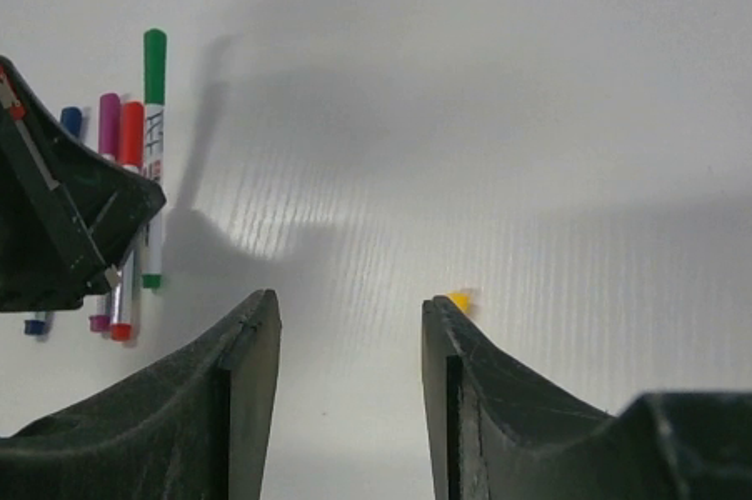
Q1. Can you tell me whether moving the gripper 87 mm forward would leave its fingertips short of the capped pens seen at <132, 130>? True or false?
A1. true

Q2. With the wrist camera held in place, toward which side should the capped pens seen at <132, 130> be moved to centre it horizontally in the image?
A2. right

